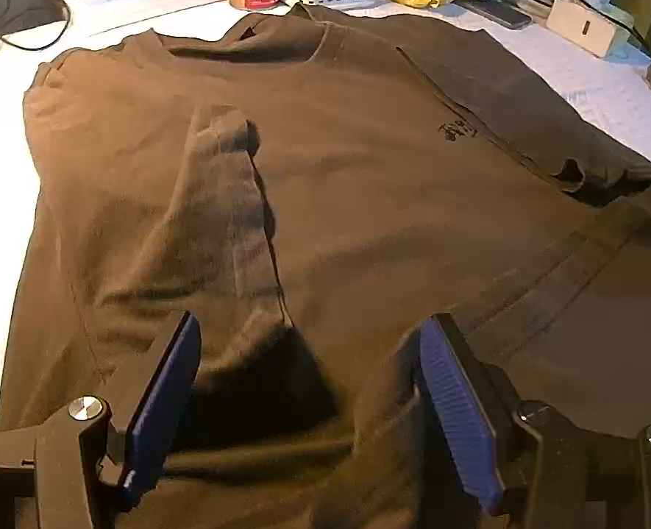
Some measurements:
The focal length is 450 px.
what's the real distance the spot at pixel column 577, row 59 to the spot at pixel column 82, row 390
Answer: About 551 mm
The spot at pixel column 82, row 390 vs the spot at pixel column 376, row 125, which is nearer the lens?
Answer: The spot at pixel column 82, row 390
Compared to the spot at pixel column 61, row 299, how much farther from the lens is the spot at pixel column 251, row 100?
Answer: About 122 mm
